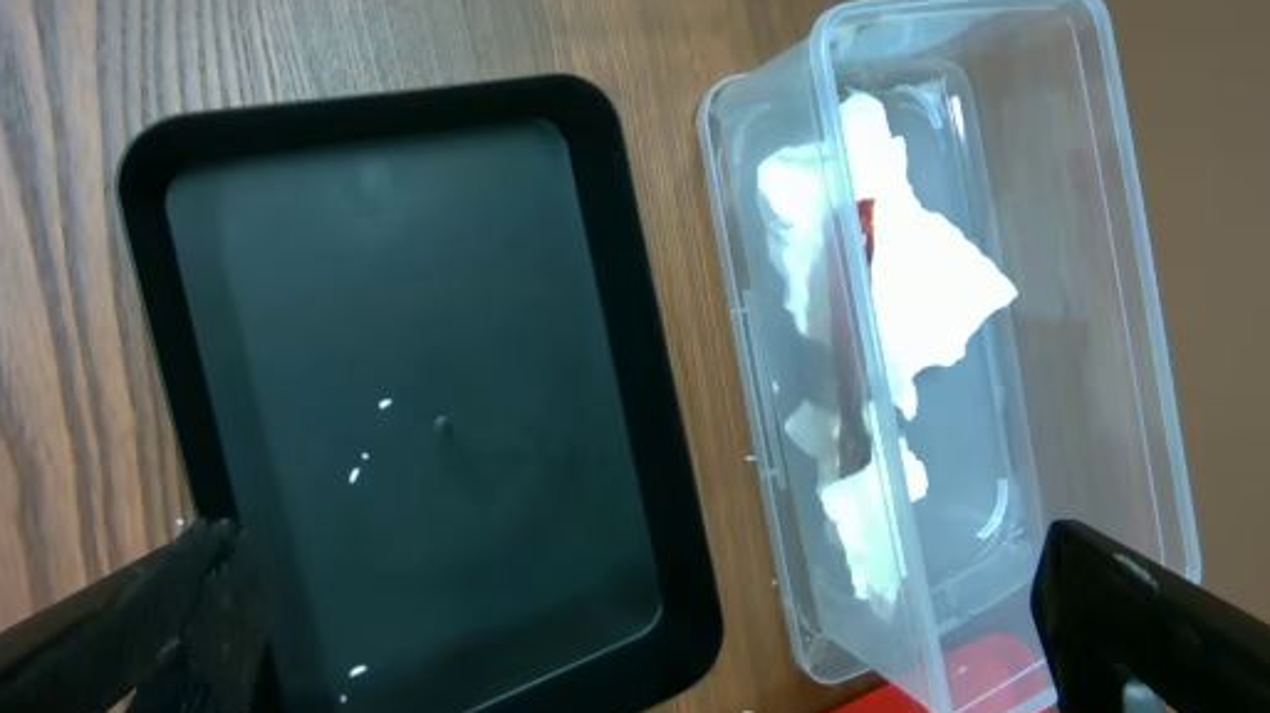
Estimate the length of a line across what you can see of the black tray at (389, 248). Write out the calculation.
Physical size ≈ 19.9 cm
Edges: (184, 462), (667, 361)
Size in the image = √((667 − 184)² + (462 − 361)²) = 493 px
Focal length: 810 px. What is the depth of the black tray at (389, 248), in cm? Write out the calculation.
Distance from the camera = focal length × physical size ÷ size in the image = 810 × 19.9 ÷ 493 = 32.7 cm
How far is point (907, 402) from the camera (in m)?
0.43
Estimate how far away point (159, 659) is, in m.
0.08
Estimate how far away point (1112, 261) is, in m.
0.42
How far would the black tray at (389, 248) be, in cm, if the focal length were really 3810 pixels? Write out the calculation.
Distance from the camera = focal length × physical size ÷ size in the image = 3810 × 19.9 ÷ 493 = 153.8 cm
